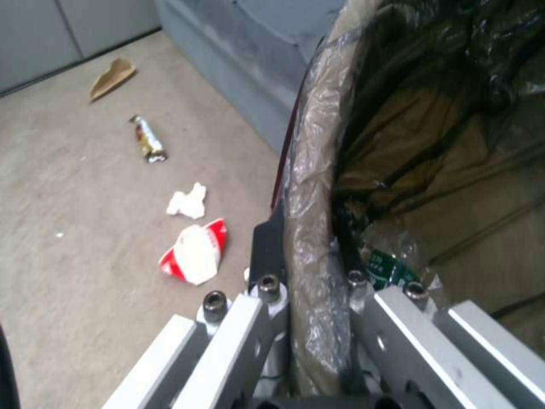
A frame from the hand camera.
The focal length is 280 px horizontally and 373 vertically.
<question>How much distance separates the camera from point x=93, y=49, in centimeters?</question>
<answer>Its depth is about 137.2 centimeters.</answer>
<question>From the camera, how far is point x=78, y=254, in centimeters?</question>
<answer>Its depth is about 72.1 centimeters.</answer>
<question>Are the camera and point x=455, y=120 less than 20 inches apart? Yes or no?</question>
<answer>Yes</answer>
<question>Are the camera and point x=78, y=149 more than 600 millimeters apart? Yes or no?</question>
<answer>Yes</answer>
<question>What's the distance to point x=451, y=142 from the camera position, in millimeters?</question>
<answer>It's about 203 millimeters away.</answer>
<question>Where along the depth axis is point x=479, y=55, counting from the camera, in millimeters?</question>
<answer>Looks like 173 millimeters.</answer>
